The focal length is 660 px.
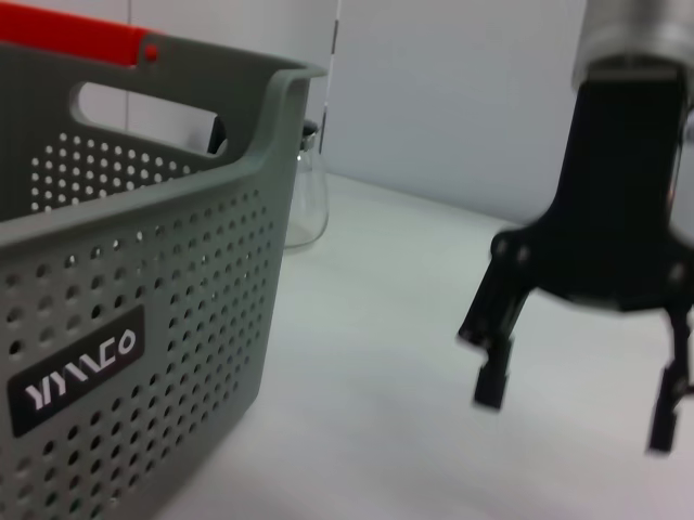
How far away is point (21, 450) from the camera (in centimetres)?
19.9

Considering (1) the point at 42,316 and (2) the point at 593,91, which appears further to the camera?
(2) the point at 593,91

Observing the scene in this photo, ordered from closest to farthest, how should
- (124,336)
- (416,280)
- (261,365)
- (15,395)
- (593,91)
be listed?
1. (15,395)
2. (124,336)
3. (593,91)
4. (261,365)
5. (416,280)

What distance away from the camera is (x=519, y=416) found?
0.41 metres

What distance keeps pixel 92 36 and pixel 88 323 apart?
247mm

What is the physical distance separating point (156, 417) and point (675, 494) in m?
0.28

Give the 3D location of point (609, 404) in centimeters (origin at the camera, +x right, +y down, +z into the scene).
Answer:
(17.9, 9.3, 44.3)

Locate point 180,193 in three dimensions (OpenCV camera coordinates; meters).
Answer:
(-0.054, -0.024, 0.225)

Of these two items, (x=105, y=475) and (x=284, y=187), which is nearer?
(x=105, y=475)

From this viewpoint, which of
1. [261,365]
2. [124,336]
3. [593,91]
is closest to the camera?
[124,336]

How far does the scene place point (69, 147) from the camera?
1.374 ft

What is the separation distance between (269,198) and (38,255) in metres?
0.14

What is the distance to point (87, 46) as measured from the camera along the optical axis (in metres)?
0.40

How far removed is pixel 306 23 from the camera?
81.7 centimetres

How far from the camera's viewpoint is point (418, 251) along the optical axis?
26.39 inches

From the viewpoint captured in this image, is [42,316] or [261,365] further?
[261,365]

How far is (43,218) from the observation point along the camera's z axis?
18.1 centimetres

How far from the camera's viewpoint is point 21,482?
0.20m

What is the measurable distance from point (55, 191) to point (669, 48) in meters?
0.36

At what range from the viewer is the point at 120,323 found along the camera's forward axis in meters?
0.23

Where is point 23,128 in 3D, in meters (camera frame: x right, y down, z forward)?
(-0.199, -0.086, 0.421)

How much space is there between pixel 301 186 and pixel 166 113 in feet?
0.47

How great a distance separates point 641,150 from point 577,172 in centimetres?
2.6
